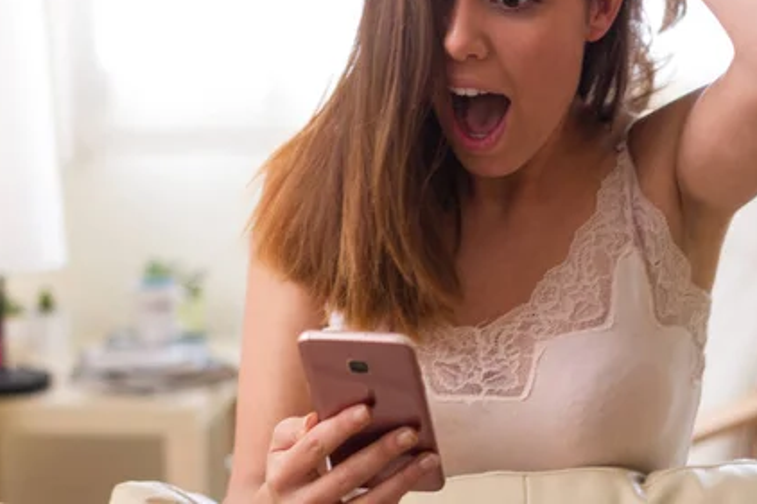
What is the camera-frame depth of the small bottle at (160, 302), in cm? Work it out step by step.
Opposite edges: (158, 261), (157, 344)
Real size across the view: about 15.1 cm
Size in the image = sqrt((158 - 157)^2 + (344 - 261)^2) = 83 px
Focal length: about 1450 px
Depth = focal length * real size / size in the image = 1450 * 15.1 / 83 = 263.8 cm
